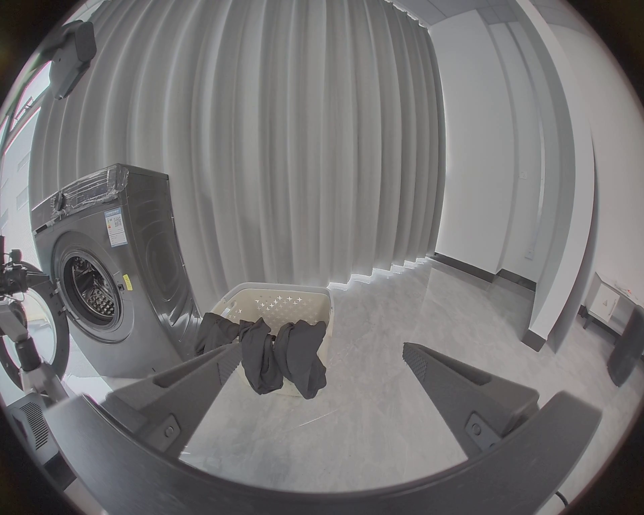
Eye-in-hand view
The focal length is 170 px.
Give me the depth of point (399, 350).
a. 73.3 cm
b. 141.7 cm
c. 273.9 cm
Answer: a
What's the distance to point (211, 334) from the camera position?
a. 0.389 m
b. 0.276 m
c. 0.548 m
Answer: a
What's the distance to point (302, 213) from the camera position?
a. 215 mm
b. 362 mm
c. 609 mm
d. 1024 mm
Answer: d
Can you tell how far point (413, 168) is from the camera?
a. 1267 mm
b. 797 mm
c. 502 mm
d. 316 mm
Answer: a
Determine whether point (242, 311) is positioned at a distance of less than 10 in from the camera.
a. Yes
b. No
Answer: b
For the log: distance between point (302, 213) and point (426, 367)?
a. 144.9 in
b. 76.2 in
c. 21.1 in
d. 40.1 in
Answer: d
